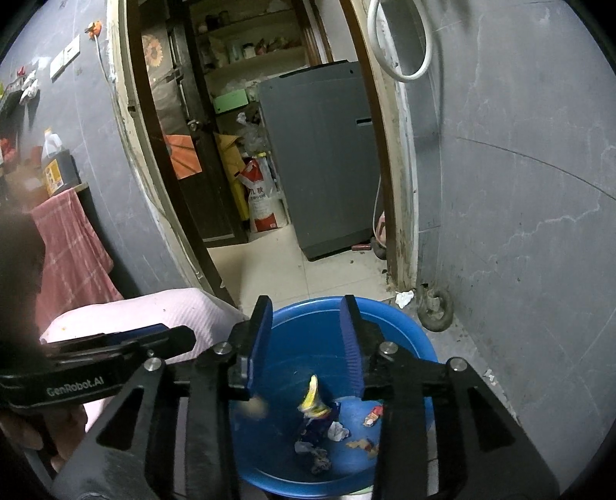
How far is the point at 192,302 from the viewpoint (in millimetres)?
269

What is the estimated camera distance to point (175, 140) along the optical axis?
118.7cm

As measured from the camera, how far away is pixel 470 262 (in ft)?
1.799

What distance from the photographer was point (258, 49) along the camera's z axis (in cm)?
133.6

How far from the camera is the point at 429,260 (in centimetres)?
75.3

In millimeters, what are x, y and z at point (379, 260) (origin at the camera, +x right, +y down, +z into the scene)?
(353, 75, 1053)

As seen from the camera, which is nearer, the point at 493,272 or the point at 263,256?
the point at 493,272

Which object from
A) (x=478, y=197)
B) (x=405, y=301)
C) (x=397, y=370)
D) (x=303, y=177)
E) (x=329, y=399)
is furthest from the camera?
(x=303, y=177)

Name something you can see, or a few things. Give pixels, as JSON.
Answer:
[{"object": "yellow wrapper", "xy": [312, 399]}]

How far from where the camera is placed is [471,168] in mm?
451

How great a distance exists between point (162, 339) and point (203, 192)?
141.5 cm

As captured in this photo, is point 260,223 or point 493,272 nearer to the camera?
point 493,272

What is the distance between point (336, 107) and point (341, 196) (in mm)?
389

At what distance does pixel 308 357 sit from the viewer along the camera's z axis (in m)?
0.367

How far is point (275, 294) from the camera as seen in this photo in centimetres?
103.4

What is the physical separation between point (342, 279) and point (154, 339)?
3.081 feet

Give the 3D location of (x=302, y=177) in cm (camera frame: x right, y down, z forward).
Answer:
(-0.5, -27.8, 95.2)

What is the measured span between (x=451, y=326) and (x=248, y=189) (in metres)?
1.376
